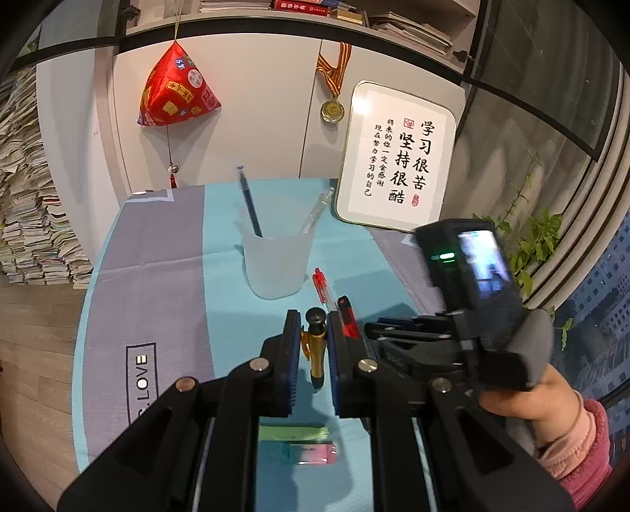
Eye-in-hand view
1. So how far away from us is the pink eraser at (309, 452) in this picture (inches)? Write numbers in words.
six inches
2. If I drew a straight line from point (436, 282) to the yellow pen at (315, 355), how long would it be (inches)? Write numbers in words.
three inches
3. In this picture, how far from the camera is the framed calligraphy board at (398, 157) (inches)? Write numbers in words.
fourteen inches
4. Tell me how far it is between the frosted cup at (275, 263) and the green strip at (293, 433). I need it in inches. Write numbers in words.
six inches
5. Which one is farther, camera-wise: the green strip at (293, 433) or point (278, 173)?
point (278, 173)
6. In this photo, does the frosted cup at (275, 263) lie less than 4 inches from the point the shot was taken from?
nope
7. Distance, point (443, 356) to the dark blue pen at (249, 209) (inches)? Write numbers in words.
eight inches
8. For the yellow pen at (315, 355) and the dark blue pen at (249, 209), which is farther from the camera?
the dark blue pen
